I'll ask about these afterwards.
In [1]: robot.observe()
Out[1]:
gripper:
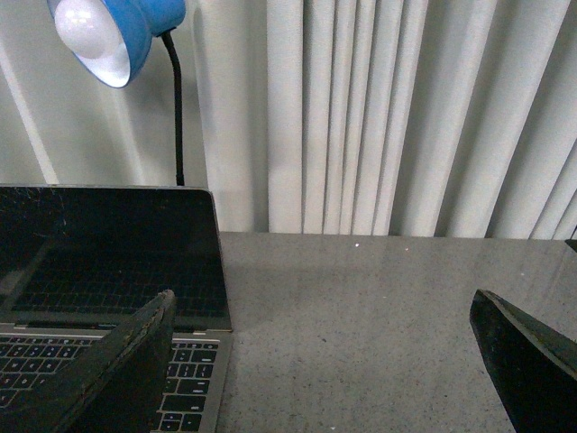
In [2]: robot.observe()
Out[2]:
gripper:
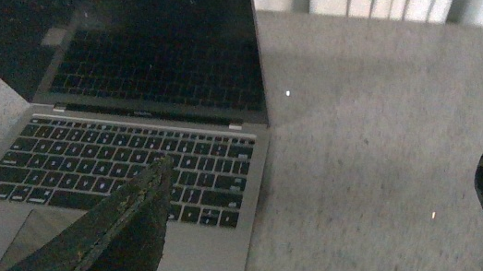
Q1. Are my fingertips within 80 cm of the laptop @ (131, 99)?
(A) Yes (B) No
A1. A

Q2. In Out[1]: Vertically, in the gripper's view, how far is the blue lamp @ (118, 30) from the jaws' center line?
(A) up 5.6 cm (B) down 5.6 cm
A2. A

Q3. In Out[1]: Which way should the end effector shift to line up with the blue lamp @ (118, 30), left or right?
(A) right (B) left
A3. B

